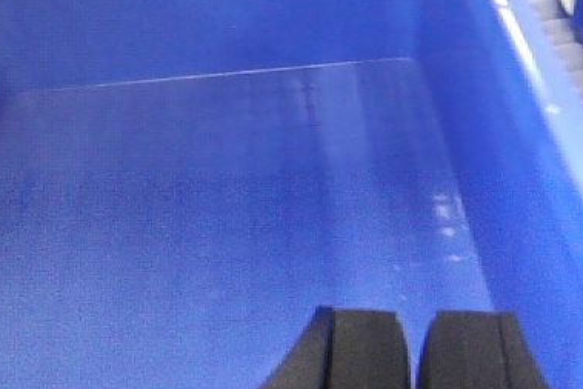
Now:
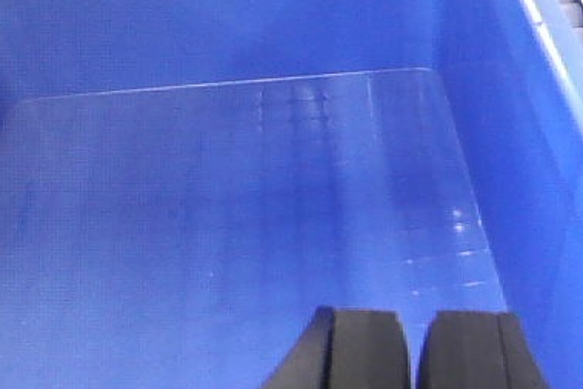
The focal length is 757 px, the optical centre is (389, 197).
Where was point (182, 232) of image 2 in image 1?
[175, 216]
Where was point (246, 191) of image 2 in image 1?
[237, 176]
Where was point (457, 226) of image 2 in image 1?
[437, 205]
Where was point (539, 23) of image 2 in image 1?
[506, 14]
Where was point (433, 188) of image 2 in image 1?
[415, 171]
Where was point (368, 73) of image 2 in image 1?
[352, 63]
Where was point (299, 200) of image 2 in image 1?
[287, 184]
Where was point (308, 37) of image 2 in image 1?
[294, 29]
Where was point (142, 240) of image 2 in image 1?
[137, 224]
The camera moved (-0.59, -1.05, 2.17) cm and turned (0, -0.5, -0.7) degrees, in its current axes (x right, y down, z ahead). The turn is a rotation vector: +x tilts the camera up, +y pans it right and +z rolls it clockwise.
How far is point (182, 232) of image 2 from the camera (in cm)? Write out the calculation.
Match in image 1: (175, 216)
Lens distortion: small
Corrected for the turn = (175, 216) rotated by (0, 0.5, 0.7) degrees = (182, 213)
Shift in y = 213 - 232 = -19 px
Pixels from centre = 213 - 197 = 16 px
Depth = (focal length * move down - pixels from centre * move ahead) / shift = (757 * (-1.05) - 16 * 2.17) / (-19) = (-794.85 - 34.72) / (-19) = -829.57 / (-19) = 43.7 cm
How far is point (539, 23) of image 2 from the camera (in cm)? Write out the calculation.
Match in image 1: (506, 14)
Lens distortion: small
Corrected for the turn = (506, 14) rotated by (0, 0.5, 0.7) degrees = (515, 15)
Shift in x = 515 - 539 = -24 px
Pixels from centre = 515 - 389 = 126 px
Depth = (focal length * move right - pixels from centre * move ahead) / shift = (757 * (-0.59) - 126 * 2.17) / (-24) = (-446.63 - 273.42) / (-24) = -720.05 / (-24) = 30.0 cm
